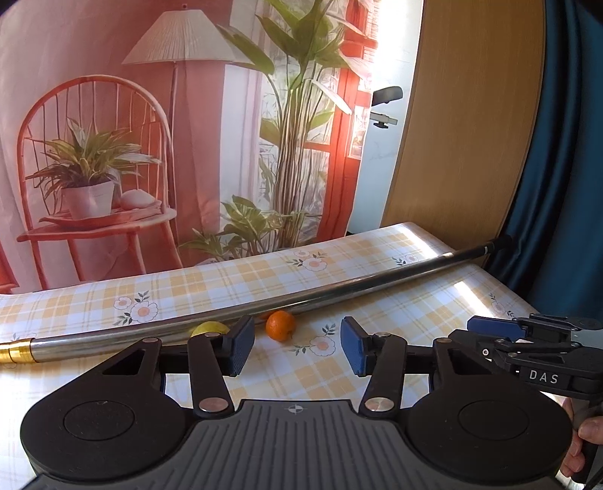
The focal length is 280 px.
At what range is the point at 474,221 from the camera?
0.592m

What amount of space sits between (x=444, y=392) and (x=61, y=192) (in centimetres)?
74.1

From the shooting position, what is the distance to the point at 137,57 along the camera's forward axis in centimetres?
39.9

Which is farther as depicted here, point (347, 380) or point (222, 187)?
point (222, 187)

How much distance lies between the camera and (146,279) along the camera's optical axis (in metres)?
0.379

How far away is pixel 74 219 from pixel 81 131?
0.712ft

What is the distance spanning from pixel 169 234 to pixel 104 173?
9.17 inches

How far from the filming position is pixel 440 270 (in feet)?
1.486

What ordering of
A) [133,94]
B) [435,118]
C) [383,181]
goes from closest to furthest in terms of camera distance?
[133,94], [435,118], [383,181]

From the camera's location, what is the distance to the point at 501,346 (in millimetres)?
150

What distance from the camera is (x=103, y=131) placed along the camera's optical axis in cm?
45.7

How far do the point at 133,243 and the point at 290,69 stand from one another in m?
0.563

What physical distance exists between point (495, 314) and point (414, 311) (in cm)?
16.1

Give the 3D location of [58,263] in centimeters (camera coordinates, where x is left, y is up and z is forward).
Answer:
(63.4, -2.5, 55.7)

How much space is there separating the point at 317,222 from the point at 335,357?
1.754 ft

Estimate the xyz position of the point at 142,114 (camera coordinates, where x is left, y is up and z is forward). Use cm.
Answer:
(32.4, 29.6, 47.9)

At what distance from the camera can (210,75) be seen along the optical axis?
48.9 centimetres

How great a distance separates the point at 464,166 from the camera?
0.546m

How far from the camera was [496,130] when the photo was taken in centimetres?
47.0

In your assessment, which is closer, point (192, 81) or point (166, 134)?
point (192, 81)

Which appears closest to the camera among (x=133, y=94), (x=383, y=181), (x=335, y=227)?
(x=133, y=94)

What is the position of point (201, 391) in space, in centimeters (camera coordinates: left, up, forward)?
(2.5, -3.6, 6.5)

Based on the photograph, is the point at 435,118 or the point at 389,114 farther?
the point at 389,114
